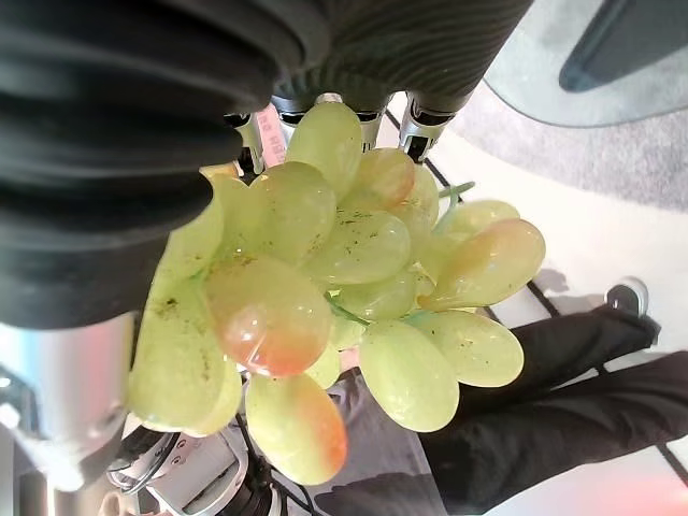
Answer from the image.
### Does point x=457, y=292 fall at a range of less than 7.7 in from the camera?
yes

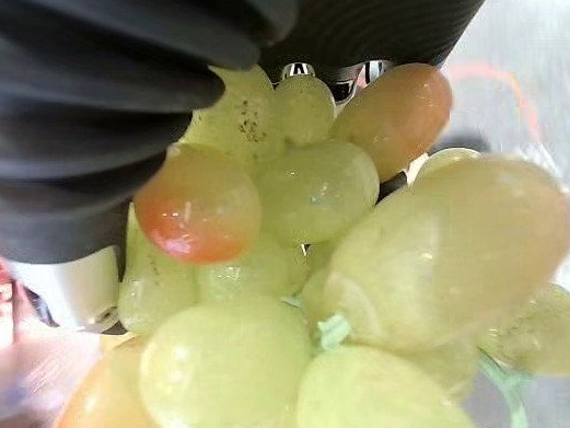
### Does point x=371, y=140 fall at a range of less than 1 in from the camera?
no

